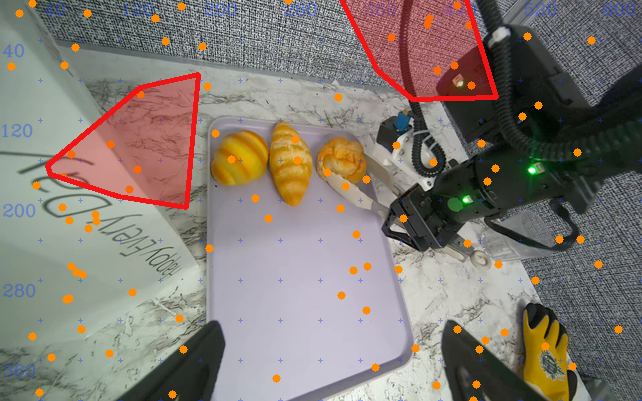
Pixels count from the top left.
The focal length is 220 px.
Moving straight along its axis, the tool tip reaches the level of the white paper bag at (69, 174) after 22 millimetres.
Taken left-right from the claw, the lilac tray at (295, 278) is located 45 millimetres to the left.
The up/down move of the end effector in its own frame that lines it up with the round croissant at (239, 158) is 6 millimetres up.
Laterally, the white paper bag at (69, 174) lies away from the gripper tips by 99 millimetres to the left.
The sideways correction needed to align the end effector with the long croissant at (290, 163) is 55 millimetres to the left.
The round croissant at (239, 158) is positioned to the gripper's left.
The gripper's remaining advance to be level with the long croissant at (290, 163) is 260 millimetres.
